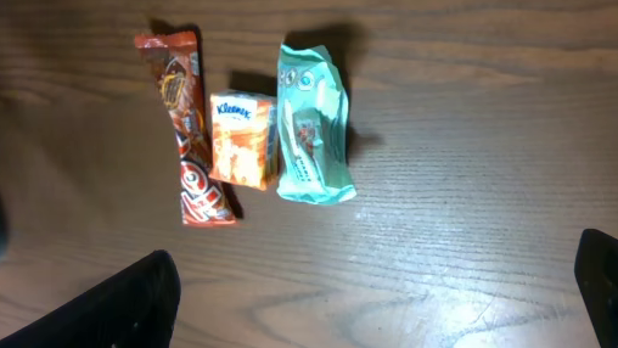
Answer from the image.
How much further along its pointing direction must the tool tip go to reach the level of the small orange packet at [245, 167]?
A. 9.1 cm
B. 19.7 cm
B
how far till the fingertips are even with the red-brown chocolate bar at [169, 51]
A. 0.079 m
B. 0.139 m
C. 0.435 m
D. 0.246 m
D
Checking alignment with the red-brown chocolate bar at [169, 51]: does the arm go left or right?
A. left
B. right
A
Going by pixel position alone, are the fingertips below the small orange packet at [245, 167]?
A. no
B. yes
B
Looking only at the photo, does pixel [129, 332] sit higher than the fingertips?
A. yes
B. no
B
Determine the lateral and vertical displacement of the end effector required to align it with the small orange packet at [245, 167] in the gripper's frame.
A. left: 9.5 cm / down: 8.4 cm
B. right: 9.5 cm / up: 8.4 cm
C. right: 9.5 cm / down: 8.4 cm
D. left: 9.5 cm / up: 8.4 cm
A
